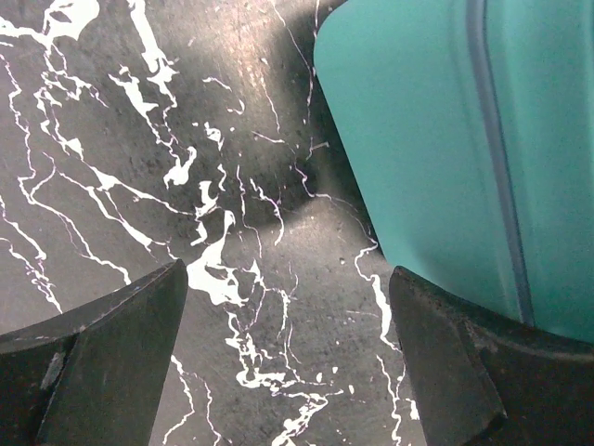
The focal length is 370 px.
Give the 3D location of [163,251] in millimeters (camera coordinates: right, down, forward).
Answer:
(-67, 14, 193)

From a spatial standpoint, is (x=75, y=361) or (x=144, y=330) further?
(x=144, y=330)

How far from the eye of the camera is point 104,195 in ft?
0.58

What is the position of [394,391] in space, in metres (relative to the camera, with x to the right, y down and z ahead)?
(0.077, 0.123, 0.267)

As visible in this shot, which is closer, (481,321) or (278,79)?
(481,321)

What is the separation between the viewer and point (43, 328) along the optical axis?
0.268 ft

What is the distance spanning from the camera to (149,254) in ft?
0.63

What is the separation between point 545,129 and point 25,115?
0.19 meters

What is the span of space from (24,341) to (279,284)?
0.15 meters

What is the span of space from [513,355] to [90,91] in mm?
181

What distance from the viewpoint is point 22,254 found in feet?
0.59

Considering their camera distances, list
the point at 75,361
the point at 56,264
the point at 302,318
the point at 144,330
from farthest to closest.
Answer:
the point at 302,318
the point at 56,264
the point at 144,330
the point at 75,361

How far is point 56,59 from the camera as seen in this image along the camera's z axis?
15.4cm

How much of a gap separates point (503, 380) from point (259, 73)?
0.510ft

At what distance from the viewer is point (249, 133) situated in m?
0.18

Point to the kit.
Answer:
(464, 149)

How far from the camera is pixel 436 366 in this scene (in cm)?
10.0

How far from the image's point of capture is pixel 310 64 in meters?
0.18
